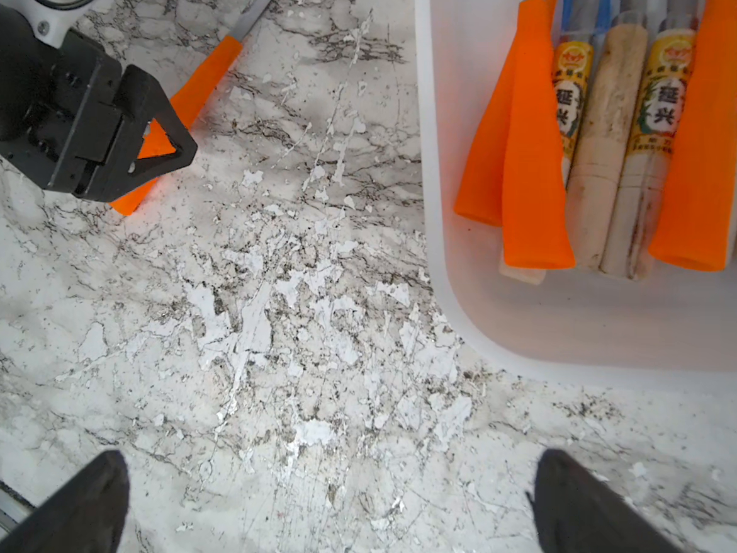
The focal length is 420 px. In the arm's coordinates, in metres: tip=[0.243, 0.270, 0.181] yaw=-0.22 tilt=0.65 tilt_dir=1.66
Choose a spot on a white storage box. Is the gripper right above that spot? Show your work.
White storage box: pixel (445, 254)
Spot straight below the gripper: (384, 367)
Error right in the image: about 0.034 m
Error up in the image: about 0.058 m
Image right, in the arm's axes = (cos(yaw), sin(yaw)) = (cos(-0.22), sin(-0.22)) = (0.976, -0.218)
Image up, in the arm's axes = (-sin(yaw), cos(yaw)) = (0.218, 0.976)
Move = error right * image right + error up * image up = 0.034 * (0.976, -0.218) + 0.058 * (0.218, 0.976) = (0.046, 0.049) m
Goal = tip + move = (0.243, 0.270) + (0.046, 0.049) = (0.289, 0.319) m
Distance to move = sqrt(0.046^2 + 0.049^2) = 0.067 m
Lined up (within 0.02 m)? 0.067 >= 0.02, so no
